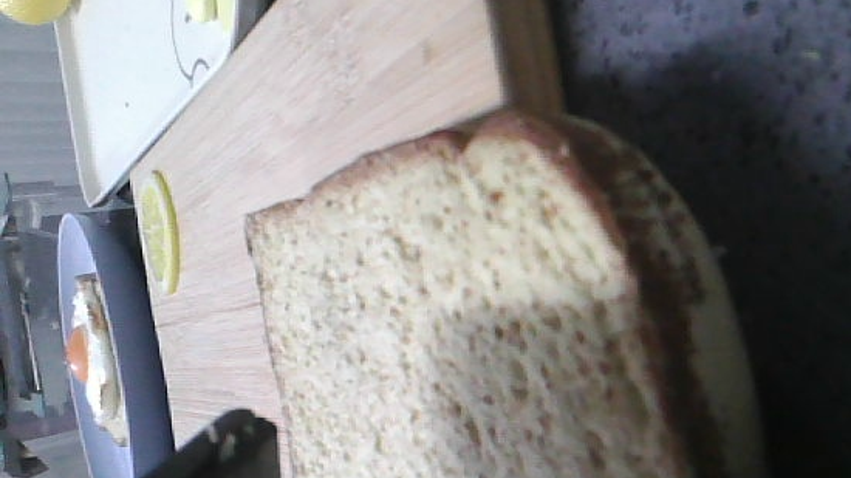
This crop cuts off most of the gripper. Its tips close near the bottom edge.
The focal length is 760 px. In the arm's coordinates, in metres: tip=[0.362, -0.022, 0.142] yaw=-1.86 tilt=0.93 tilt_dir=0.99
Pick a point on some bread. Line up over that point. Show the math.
Bread: pixel (506, 435)
Going straight down, the gripper lands at: (532, 452)
Gap right in the picture ~ -0.007 m
Gap up in the picture ~ 0.001 m
Picture right, in the arm's axes = (cos(yaw), sin(yaw)) = (cos(-1.86), sin(-1.86)) = (-0.285, -0.958)
Picture up, in the arm's axes = (-sin(yaw), cos(yaw)) = (0.958, -0.285)
Move = gap right * picture right + gap up * picture up = -0.007 * (-0.285, -0.958) + 0.001 * (0.958, -0.285) = (0.003, 0.006) m
New position = tip + move = (0.362, -0.022) + (0.003, 0.006) = (0.365, -0.016) m
Length of the move = sqrt(0.003**2 + 0.006**2) = 0.007 m
Already lined up (within 0.02 m)? 0.007 < 0.02, so yes
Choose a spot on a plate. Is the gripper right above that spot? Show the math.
Plate: pixel (149, 409)
Going straight down, the gripper lands at: (532, 452)
Gap right in the picture ~ -0.370 m
Gap up in the picture ~ -0.093 m, ignoring height (the point only appears above the landing spot because of the viewpoint)
Picture right, in the arm's axes = (cos(yaw), sin(yaw)) = (cos(-1.86), sin(-1.86)) = (-0.285, -0.958)
Picture up, in the arm's axes = (-sin(yaw), cos(yaw)) = (0.958, -0.285)
Move = gap right * picture right + gap up * picture up = -0.370 * (-0.285, -0.958) + (-0.093) * (0.958, -0.285) = (0.016, 0.381) m
New position = tip + move = (0.362, -0.022) + (0.016, 0.381) = (0.378, 0.359) m
Length of the move = sqrt(0.016**2 + 0.381**2) = 0.381 m
Lined up (within 0.02 m)? 0.381 >= 0.02, so no
